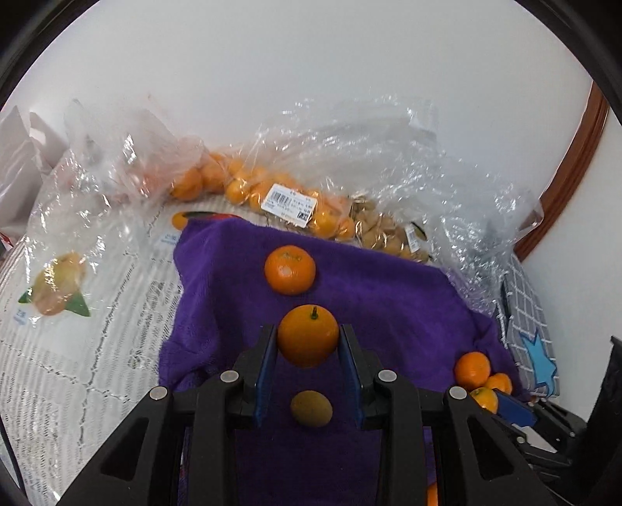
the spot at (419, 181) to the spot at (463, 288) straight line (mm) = 158
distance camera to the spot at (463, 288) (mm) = 264
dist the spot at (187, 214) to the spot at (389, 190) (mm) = 259
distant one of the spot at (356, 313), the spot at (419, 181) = spot at (419, 181)
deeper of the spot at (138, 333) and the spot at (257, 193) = spot at (257, 193)
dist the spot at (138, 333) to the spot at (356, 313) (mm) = 182
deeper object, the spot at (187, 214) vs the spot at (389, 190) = spot at (389, 190)
